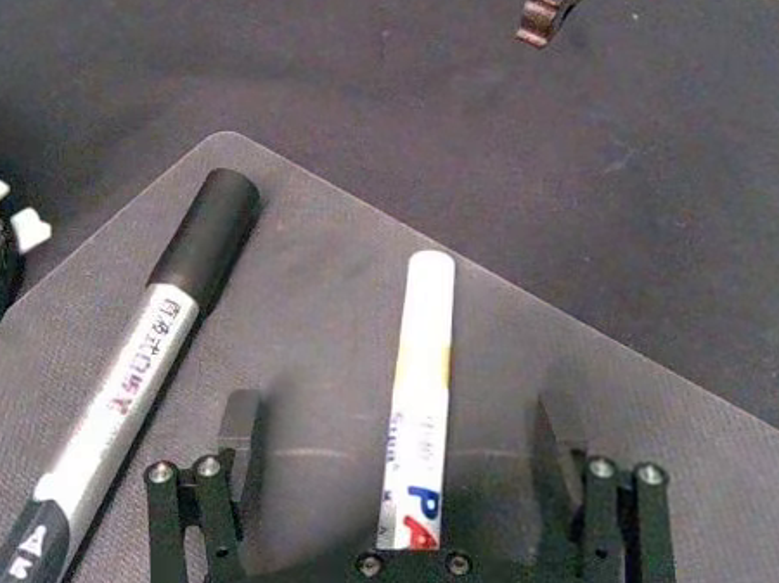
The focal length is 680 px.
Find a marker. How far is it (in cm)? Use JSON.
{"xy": [193, 269], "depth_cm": 20.2}
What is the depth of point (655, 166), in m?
0.249
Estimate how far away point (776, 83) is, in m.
0.277
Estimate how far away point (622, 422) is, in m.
0.190
